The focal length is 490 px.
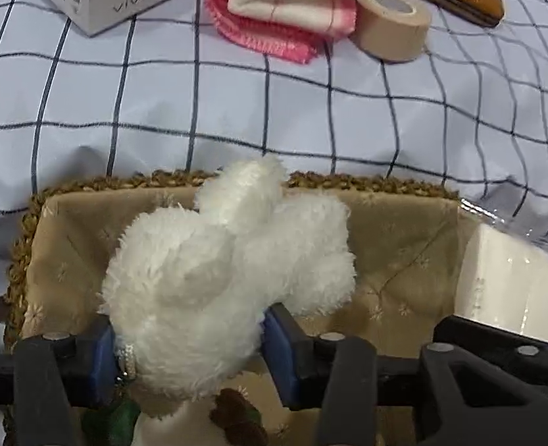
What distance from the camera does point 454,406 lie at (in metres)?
0.076

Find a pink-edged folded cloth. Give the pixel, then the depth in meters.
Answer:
(279, 0), 0.223 meters

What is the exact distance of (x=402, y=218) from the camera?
0.241 meters

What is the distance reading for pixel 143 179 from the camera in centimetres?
20.2

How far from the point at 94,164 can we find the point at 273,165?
87 millimetres

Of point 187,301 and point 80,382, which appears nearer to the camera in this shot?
point 80,382

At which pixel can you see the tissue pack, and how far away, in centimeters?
(512, 290), 17.8 centimeters

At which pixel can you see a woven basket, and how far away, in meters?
(89, 192), 0.191 meters

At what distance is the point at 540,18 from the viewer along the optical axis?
1.155 feet

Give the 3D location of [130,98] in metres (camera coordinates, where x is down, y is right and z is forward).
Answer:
(-0.055, -0.063, 0.206)

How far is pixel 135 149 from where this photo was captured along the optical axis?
0.201m

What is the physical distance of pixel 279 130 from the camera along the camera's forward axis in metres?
0.229

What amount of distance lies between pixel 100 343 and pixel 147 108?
0.415 feet

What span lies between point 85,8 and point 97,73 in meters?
0.034

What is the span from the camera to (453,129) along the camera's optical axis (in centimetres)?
26.1

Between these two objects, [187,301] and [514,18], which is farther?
[514,18]

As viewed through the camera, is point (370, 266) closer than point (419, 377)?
No

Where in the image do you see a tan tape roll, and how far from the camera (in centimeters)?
[391, 24], 24.2 centimeters

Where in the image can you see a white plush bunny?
(227,277)

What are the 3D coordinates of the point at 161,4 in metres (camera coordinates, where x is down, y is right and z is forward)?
(-0.121, -0.060, 0.248)

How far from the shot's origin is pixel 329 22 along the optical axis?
22.7 centimetres

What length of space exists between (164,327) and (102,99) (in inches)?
4.96
